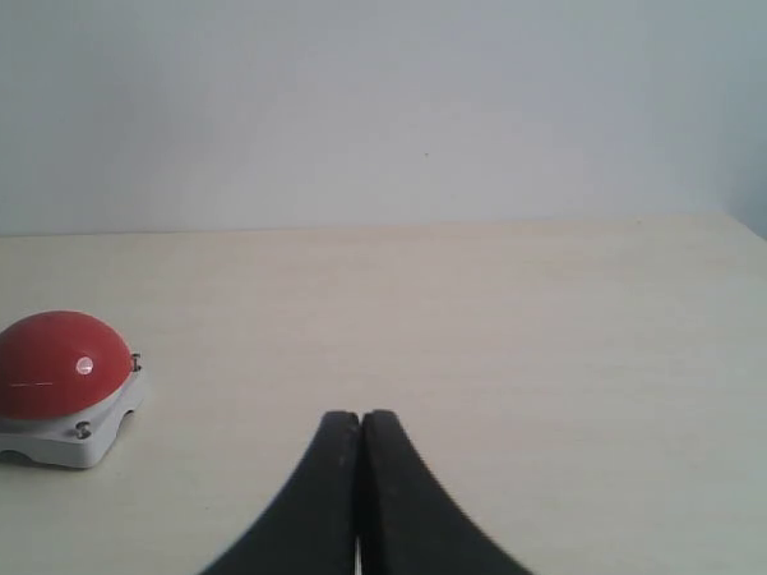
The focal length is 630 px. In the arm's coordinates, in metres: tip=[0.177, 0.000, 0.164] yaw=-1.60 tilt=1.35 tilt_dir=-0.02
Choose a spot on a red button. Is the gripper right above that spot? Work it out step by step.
Red button: pixel (50, 364)
Where the gripper would land: below the picture
Offset right in the picture ≈ -0.187 m
Offset up in the picture ≈ 0.211 m
Picture right, in the arm's axes = (cos(yaw), sin(yaw)) = (cos(-1.60), sin(-1.60)) = (-0.029, -1.000)
Picture up, in the arm's axes = (-sin(yaw), cos(yaw)) = (1.000, -0.029)
Move = offset right × picture right + offset up × picture up = -0.187 × (-0.029, -1.000) + 0.211 × (1.000, -0.029) = (0.216, 0.181) m
Goal = tip + move = (0.177, 0.000) + (0.216, 0.181) = (0.393, 0.181) m
Length of the move = √(0.216² + 0.181²) = 0.282 m
Lined up (within 0.02 m)? 0.282 ≥ 0.02, so no
